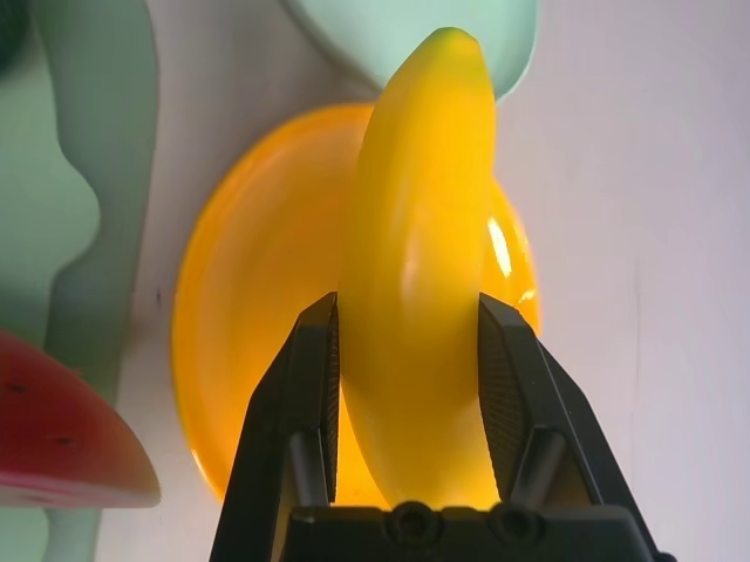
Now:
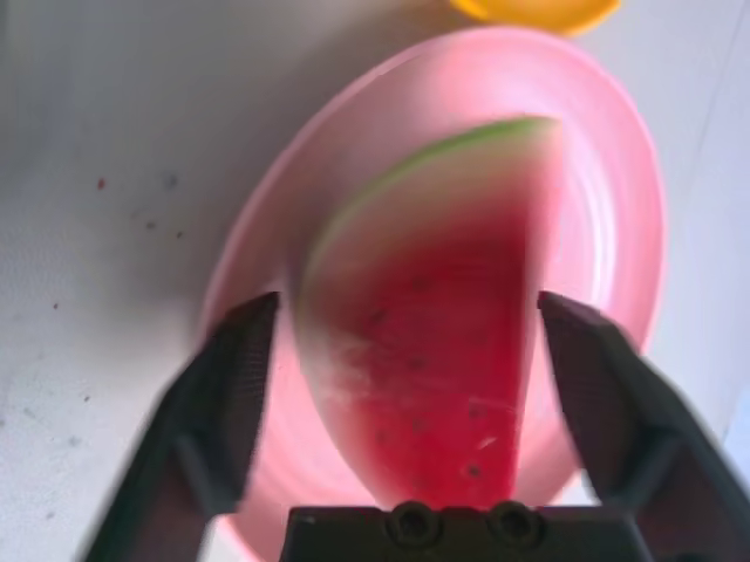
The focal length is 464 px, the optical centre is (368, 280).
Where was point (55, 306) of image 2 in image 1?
out of view
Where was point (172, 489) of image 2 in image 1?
on the gripper
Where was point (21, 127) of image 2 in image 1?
out of view
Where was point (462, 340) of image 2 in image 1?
out of view
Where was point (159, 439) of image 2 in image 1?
on the gripper
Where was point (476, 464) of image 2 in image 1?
out of view
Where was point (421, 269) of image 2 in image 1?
out of view
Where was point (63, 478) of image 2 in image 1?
out of view
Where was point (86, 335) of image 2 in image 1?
out of view
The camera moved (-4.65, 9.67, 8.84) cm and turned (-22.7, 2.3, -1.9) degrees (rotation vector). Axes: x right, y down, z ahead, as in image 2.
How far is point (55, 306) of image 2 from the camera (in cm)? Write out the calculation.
Match in image 1: out of view, so can't triangulate
Estimated depth ≈ 10.3 cm
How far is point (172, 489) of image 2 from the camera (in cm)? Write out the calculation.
Match in image 1: it moves with the camera, so can't triangulate
Estimated depth ≈ 7.4 cm
